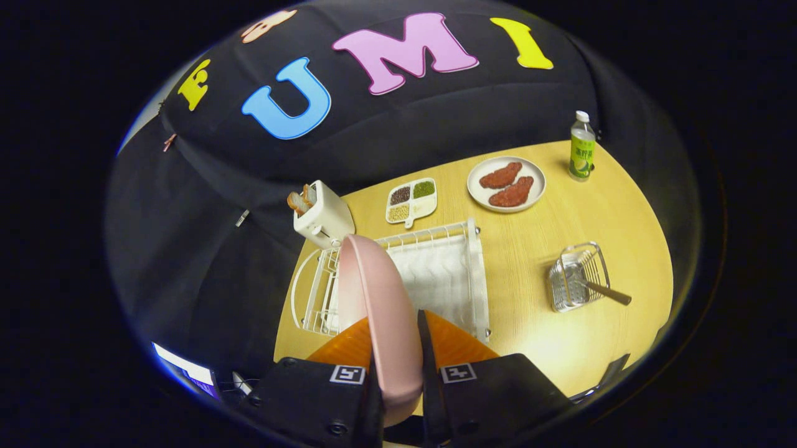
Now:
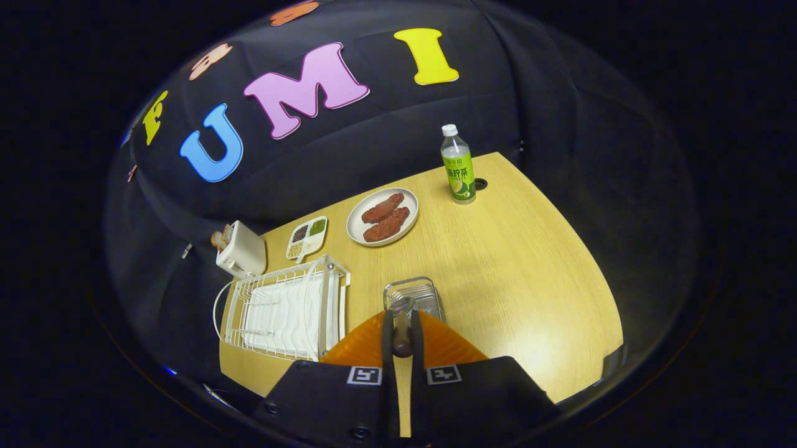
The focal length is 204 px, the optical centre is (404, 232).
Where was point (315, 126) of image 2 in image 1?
[420, 87]
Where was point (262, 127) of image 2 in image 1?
[357, 82]
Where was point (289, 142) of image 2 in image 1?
[389, 100]
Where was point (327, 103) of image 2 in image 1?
[436, 66]
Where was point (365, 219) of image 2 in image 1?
[484, 184]
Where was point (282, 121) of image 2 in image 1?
[383, 76]
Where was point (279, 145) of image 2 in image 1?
[375, 103]
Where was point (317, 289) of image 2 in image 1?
[443, 256]
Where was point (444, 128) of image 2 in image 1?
[578, 112]
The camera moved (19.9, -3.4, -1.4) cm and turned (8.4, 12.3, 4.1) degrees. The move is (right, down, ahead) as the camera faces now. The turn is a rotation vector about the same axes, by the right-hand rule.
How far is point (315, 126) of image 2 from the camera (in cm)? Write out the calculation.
Match in image 1: (420, 87)
Lens distortion: too large to triangulate
Depth by eye ≈ 52.8 cm
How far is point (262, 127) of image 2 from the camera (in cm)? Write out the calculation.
Match in image 1: (357, 82)
Lens distortion: too large to triangulate
Depth by eye ≈ 47.0 cm
